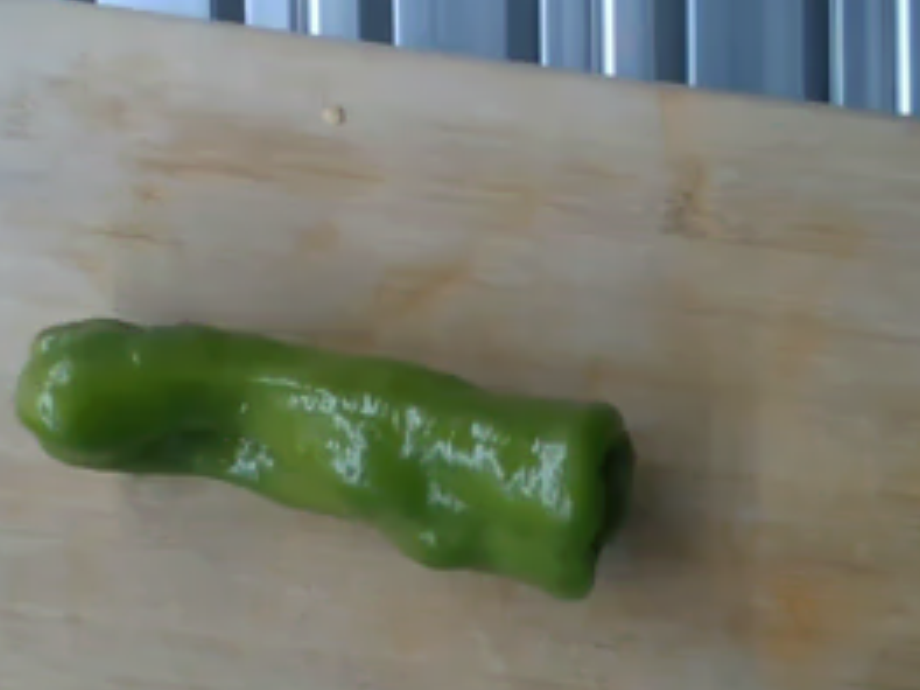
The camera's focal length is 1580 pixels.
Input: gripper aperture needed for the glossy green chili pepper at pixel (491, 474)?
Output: 3.8 cm or so.
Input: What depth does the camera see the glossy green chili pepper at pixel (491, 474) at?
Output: The camera is 36.3 cm from the glossy green chili pepper at pixel (491, 474).
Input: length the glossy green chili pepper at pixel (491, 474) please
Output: That's around 14.5 cm.
